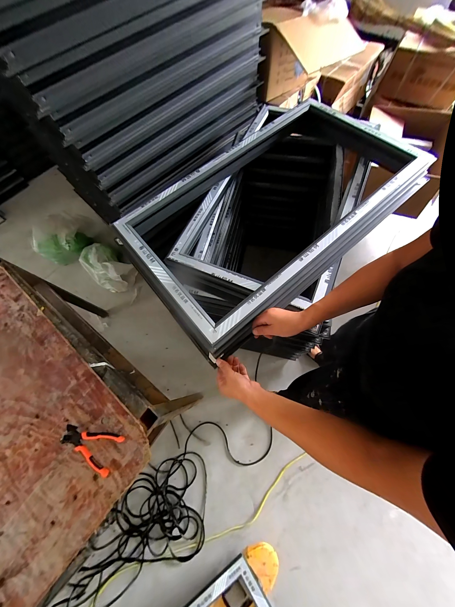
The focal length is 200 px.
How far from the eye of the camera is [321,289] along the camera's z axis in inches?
22.60

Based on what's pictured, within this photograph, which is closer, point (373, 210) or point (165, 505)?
point (373, 210)

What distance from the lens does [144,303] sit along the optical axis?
1553 mm

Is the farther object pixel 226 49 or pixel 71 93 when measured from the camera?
pixel 226 49

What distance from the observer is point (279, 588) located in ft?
3.026

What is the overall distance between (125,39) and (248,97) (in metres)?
0.629

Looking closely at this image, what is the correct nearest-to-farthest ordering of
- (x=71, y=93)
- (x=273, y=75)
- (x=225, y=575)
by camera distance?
(x=71, y=93) < (x=225, y=575) < (x=273, y=75)

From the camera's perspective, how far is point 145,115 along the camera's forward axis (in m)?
0.751

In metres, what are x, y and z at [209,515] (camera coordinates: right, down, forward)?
(-0.097, 1.131, 1.077)

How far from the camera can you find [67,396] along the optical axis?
2.048ft

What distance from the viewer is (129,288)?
4.952ft

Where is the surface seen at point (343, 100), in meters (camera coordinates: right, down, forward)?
(0.758, -1.321, 1.315)

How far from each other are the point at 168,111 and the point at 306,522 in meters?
1.989

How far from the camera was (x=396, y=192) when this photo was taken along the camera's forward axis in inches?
22.62

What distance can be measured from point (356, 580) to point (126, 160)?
7.002 feet

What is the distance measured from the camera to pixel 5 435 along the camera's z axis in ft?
1.969

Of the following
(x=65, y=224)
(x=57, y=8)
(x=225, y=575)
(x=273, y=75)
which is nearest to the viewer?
(x=57, y=8)

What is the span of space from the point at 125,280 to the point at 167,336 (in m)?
0.509

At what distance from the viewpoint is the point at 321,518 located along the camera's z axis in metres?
1.011

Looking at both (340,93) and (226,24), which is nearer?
(226,24)

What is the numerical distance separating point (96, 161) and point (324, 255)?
849 millimetres

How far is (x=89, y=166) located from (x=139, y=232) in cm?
30.2

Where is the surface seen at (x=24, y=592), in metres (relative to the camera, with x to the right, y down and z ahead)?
(-0.480, 0.686, 0.479)
